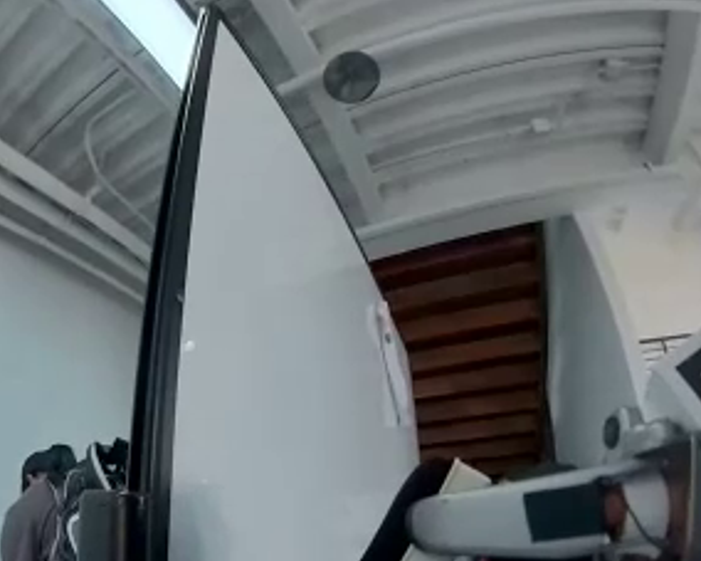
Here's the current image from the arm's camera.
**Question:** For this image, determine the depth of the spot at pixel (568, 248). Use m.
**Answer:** approx. 2.321 m

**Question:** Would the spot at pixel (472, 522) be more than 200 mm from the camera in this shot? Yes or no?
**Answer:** no

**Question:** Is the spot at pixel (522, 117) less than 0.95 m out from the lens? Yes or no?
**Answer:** no

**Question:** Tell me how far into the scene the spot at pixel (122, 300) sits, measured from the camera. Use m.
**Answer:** approx. 2.341 m

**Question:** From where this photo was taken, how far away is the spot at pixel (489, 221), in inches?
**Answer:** approx. 89.2 in

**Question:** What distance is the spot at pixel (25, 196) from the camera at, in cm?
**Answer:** approx. 149.5 cm

